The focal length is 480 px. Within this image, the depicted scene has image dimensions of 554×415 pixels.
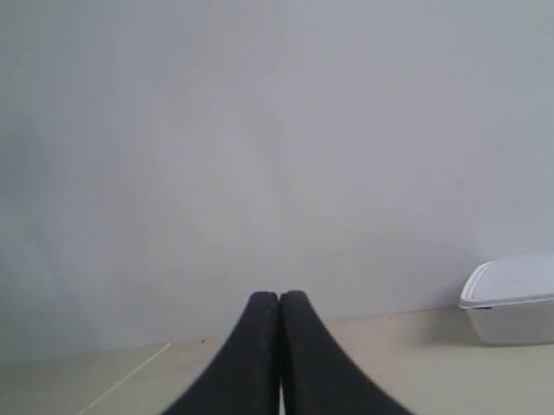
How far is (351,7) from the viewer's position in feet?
2.23

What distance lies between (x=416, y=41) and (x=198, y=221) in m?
0.53

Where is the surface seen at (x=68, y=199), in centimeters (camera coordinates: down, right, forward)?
(-2.0, -48.1, 112.1)

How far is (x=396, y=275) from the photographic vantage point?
811 millimetres

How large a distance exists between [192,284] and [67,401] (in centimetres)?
36.9

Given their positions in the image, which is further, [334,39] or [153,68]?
[153,68]

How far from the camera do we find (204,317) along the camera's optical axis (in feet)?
3.50

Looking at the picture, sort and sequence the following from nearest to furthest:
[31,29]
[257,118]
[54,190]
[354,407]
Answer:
[354,407] < [257,118] < [31,29] < [54,190]

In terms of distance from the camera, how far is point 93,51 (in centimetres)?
92.8

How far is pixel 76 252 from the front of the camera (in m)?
1.18

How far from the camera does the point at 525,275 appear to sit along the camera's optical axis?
2.087 ft

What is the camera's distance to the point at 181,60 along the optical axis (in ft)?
2.77

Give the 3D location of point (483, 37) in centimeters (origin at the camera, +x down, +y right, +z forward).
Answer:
(-21.8, 26.4, 62.2)

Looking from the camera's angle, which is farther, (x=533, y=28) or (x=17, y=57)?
(x=17, y=57)

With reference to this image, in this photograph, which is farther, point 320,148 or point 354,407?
point 320,148

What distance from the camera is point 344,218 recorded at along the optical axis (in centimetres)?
81.4

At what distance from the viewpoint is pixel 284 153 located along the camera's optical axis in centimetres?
82.0

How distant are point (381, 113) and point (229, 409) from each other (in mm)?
688

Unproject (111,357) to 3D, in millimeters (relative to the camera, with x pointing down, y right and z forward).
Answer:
(378, -417, 1243)

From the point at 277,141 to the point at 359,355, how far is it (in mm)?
367

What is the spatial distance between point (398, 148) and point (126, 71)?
52.7 centimetres

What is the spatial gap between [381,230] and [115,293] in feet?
2.28

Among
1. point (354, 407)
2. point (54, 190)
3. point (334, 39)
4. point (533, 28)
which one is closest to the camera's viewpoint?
point (354, 407)
